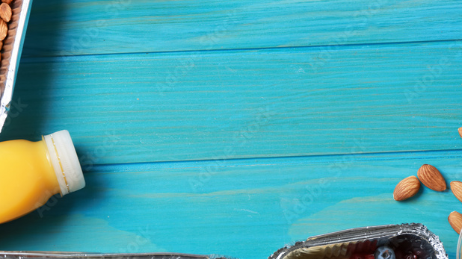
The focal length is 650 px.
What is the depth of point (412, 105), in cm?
45.7
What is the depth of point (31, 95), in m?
0.447
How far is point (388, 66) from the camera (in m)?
0.459
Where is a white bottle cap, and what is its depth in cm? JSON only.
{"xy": [65, 162], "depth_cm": 41.2}
